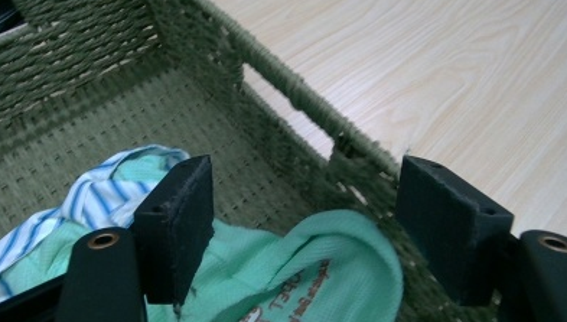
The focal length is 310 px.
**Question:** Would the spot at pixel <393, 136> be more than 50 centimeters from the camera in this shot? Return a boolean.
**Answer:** False

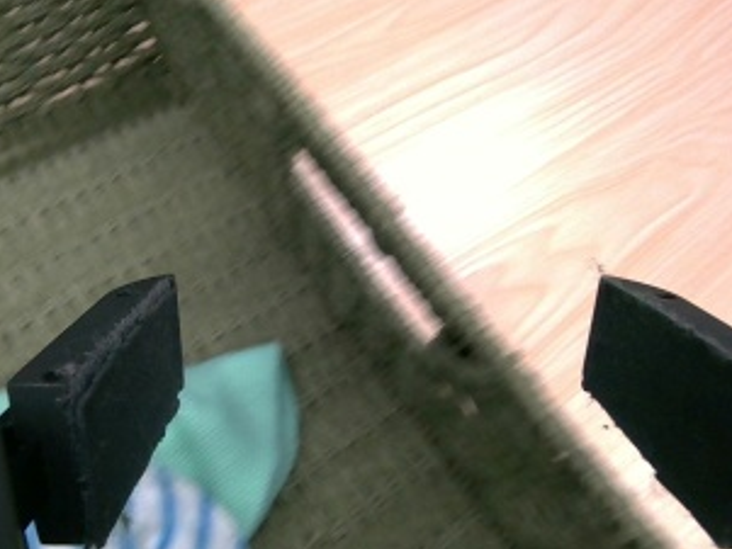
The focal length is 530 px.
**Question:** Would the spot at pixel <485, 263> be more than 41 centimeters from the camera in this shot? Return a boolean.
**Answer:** False

